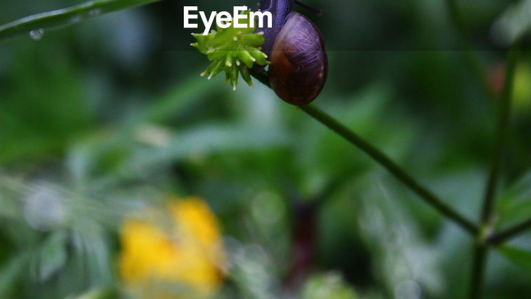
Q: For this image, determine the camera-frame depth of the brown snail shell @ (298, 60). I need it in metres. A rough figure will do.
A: 0.20 m.
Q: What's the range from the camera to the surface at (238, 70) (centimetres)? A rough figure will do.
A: Estimated at 20 cm.
